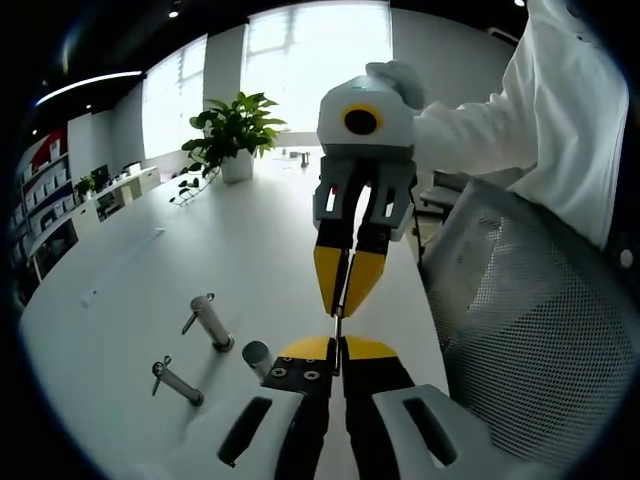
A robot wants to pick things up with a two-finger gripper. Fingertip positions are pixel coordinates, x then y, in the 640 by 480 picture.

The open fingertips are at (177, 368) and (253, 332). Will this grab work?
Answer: No

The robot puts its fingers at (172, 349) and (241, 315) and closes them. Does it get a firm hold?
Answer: Yes

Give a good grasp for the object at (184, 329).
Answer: [[194, 323], [228, 323]]

